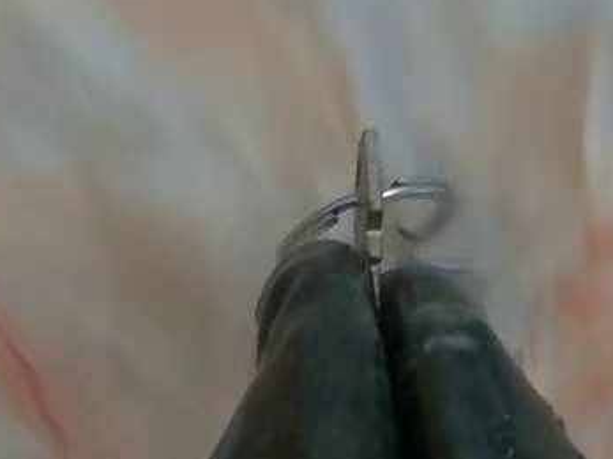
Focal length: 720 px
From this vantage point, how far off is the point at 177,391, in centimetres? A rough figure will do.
Approximately 18 cm.
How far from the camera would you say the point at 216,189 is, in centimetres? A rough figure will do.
Roughly 14 cm from the viewpoint.
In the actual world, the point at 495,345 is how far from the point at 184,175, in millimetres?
Somewhere around 85 mm.
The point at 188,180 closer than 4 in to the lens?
Nope.
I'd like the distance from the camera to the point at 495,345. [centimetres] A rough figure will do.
About 7 cm from the camera.
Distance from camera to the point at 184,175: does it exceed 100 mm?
Yep.
